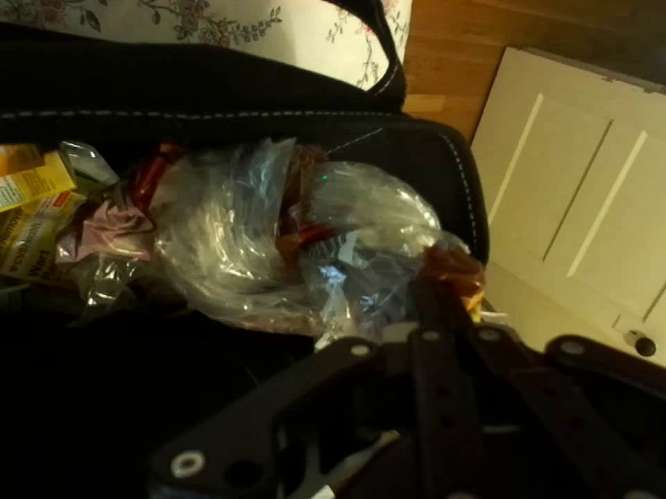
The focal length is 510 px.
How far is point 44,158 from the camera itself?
0.318 m

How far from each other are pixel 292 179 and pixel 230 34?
0.963ft

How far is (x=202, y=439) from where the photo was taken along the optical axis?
91 mm

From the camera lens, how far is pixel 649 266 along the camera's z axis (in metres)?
1.361

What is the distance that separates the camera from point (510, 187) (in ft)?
5.687

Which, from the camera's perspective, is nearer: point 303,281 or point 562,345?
point 562,345

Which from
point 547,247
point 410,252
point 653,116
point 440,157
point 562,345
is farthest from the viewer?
point 547,247

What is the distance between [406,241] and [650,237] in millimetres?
1444

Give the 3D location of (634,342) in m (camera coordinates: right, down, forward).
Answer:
(0.845, 0.260, 1.410)

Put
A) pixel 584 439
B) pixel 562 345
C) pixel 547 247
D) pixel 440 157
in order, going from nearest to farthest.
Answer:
pixel 584 439 < pixel 562 345 < pixel 440 157 < pixel 547 247

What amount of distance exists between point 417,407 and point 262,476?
0.098ft

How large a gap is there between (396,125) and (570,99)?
1.479m

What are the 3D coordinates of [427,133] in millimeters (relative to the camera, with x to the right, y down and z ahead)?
(53, -65, 281)

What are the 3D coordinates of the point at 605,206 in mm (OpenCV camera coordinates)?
(788, -125, 1454)

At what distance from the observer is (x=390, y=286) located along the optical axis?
0.554 feet

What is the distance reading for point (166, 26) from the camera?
1.307 ft

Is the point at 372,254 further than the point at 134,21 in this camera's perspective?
No

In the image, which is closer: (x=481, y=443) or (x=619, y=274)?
(x=481, y=443)

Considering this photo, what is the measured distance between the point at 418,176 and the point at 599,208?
1.382 meters

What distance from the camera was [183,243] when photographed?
202mm

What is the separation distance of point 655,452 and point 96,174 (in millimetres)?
369

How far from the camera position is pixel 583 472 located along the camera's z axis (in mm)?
75

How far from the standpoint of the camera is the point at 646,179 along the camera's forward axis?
4.461 ft
